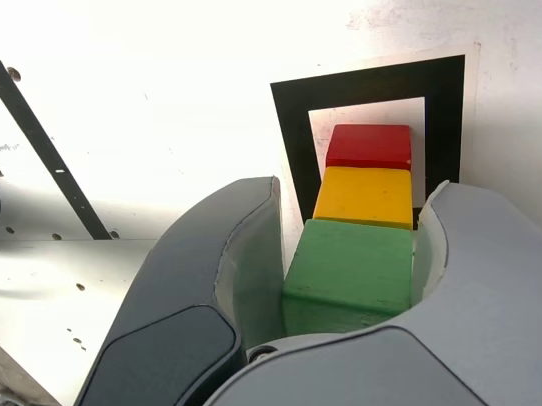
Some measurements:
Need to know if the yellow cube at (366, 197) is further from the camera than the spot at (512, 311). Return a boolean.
true
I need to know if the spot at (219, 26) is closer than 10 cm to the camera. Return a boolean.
false
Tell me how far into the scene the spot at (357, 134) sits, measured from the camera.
about 20.6 cm
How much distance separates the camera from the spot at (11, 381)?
about 281.8 cm
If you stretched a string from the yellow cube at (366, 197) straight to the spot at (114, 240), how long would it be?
about 24.2 cm
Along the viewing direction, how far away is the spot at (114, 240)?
about 33.0 cm
